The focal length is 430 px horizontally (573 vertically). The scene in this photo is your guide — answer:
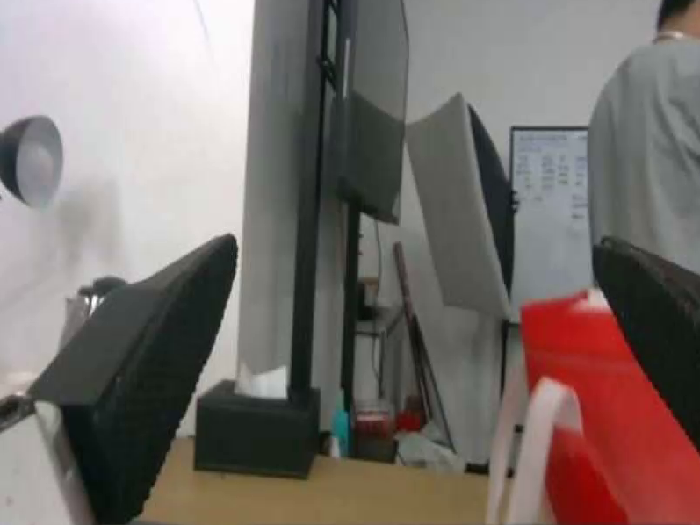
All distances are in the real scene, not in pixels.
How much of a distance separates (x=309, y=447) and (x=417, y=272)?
232.1 cm

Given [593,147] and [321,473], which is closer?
[321,473]

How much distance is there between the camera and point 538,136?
7.958 ft

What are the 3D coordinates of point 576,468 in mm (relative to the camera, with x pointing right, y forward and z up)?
(150, 273, -102)

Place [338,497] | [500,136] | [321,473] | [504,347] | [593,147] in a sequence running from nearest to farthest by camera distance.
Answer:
1. [338,497]
2. [321,473]
3. [593,147]
4. [504,347]
5. [500,136]

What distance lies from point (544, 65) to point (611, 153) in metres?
2.036

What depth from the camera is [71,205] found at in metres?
0.959

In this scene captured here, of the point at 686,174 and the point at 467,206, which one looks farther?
the point at 467,206

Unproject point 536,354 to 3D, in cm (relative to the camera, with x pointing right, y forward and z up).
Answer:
(13.8, 30.7, -5.1)

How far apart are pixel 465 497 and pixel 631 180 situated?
26.42 inches

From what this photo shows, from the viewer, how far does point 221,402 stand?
764 millimetres

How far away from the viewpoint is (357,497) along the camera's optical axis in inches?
27.82

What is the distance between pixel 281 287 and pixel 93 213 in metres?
0.418

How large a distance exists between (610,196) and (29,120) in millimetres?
1216

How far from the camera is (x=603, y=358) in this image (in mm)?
257

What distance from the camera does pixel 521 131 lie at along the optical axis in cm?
245.7

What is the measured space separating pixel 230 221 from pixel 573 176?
215.5 cm

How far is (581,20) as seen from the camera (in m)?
2.698

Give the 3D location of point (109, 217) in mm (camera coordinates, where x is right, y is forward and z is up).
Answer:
(-507, 940, 73)

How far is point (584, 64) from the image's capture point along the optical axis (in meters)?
2.688

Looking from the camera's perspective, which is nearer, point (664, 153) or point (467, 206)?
point (664, 153)

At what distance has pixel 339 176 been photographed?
77.0 cm

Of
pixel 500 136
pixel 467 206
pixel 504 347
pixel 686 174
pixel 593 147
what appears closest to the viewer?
pixel 686 174
